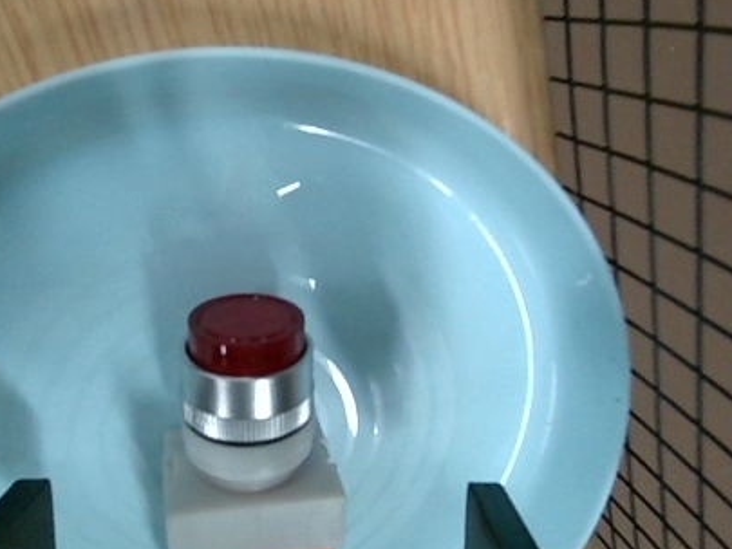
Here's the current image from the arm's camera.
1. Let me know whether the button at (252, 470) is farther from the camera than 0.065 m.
Yep
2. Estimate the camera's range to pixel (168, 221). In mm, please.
143
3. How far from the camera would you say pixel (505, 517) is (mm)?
135
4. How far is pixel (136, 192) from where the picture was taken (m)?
0.138
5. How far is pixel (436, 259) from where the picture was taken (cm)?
16.1
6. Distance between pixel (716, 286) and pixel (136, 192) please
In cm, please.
11.2
